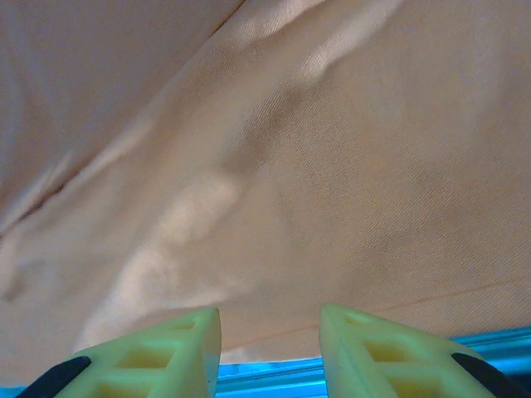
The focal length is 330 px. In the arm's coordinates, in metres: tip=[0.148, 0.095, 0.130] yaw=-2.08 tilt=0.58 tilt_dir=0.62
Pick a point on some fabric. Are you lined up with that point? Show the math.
Fabric: at (291, 166)
Where the gripper would land: (371, 222)
Error right in the picture ~ -0.052 m
Error up in the picture ~ 0.032 m
Picture right, in the arm's axes = (cos(yaw), sin(yaw)) = (cos(-2.08), sin(-2.08)) = (-0.487, -0.873)
Picture up, in the arm's axes = (-sin(yaw), cos(yaw)) = (0.873, -0.487)
Move = error right * picture right + error up * picture up = -0.052 * (-0.487, -0.873) + 0.032 * (0.873, -0.487) = (0.053, 0.030) m
Target = tip + move = (0.148, 0.095) + (0.053, 0.030) = (0.201, 0.125) m
Length of the move = sqrt(0.053**2 + 0.030**2) = 0.061 m
Lined up (within 0.02 m)? 0.061 >= 0.02, so no
